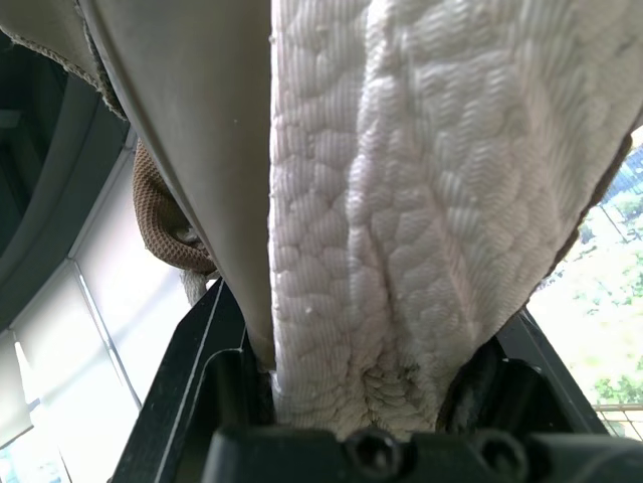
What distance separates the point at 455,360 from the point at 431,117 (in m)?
0.039

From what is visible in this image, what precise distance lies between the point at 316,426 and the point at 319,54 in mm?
63

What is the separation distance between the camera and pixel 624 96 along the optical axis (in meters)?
0.062

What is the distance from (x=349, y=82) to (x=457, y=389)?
5.7cm

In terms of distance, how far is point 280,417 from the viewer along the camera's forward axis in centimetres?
6.8

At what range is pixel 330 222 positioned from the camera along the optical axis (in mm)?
60

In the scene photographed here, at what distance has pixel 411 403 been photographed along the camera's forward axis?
0.228 ft

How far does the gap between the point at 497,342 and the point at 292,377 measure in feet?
0.112

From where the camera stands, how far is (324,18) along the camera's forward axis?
60 millimetres

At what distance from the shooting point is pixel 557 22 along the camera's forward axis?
0.185 feet

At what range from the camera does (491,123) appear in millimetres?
61

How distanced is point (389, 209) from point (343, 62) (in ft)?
0.080

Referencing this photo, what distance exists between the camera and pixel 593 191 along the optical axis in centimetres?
6.9

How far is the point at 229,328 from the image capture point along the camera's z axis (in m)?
0.066

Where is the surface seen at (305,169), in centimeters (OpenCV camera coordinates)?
(-0.3, -1.2, 6.4)

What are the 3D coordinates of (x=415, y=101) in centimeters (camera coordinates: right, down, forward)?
(1.5, -2.2, 6.2)

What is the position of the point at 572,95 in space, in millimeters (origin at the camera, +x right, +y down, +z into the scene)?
(40, -23, 61)

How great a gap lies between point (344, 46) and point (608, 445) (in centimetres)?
6.9
